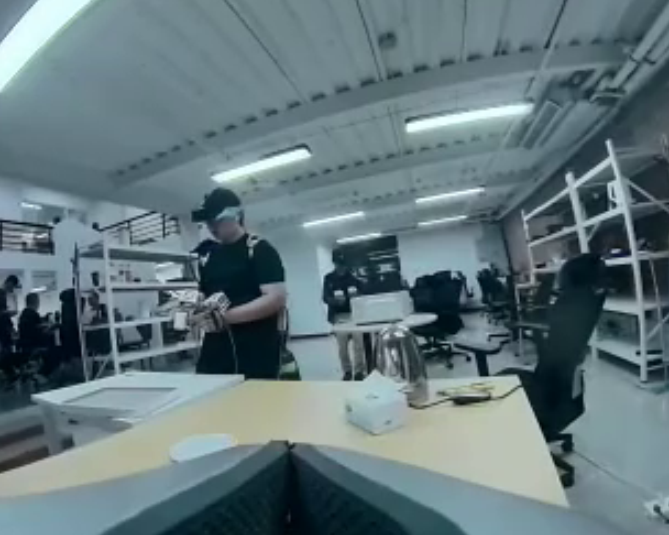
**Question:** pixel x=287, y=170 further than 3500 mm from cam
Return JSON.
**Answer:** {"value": true}

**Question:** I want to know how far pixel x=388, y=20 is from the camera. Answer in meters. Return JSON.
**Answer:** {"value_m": 2.050}

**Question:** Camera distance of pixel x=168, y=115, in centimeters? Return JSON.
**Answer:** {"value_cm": 268.4}

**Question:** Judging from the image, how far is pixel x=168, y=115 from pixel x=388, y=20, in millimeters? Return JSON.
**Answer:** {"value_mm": 2033}

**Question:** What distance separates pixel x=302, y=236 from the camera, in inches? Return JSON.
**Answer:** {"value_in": 230.7}

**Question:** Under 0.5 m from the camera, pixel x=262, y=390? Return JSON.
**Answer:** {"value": false}

